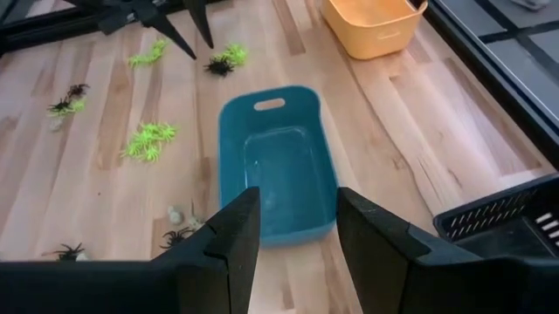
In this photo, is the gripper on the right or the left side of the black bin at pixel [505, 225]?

Left

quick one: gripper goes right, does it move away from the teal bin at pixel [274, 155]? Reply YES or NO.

YES

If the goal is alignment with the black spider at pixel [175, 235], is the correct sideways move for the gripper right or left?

Left

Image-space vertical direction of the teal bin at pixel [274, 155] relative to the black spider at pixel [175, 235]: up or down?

Up

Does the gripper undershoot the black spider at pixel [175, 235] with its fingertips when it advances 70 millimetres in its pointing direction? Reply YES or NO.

YES

